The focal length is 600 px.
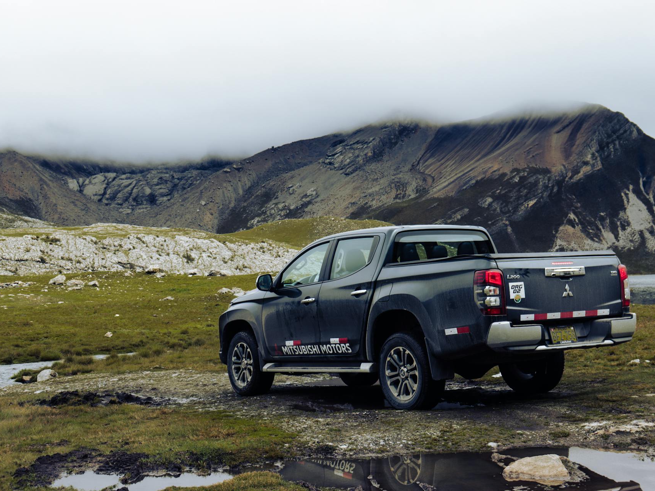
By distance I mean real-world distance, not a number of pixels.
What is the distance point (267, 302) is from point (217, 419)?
9.51 feet

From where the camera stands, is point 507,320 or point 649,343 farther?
point 649,343

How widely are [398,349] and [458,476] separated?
3341 millimetres

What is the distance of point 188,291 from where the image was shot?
54.4 metres

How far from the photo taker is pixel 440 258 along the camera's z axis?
330 inches

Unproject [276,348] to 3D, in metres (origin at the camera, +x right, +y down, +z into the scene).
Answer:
(-0.92, 1.87, 10.91)

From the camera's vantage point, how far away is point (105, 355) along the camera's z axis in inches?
904

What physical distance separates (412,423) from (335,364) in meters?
2.24

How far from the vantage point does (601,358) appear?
13.7m

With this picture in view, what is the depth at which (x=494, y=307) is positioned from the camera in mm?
7713

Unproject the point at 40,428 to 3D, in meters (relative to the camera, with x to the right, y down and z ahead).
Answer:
(-4.06, 2.60, 8.59)

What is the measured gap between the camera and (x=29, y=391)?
536 inches

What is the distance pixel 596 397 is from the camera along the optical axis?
9170 millimetres

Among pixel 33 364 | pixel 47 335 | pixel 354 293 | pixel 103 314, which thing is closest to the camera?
pixel 354 293

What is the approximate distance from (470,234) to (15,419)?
779 centimetres

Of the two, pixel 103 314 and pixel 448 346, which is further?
pixel 103 314

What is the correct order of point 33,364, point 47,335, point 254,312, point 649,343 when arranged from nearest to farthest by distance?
1. point 254,312
2. point 649,343
3. point 33,364
4. point 47,335

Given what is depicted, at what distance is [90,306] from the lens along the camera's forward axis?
4138 cm

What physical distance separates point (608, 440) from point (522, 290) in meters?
2.07

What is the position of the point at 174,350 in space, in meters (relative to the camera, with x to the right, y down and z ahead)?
(-5.84, 3.98, 23.04)

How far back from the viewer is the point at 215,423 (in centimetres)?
846

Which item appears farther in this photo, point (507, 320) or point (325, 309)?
point (325, 309)

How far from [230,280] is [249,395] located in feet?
182
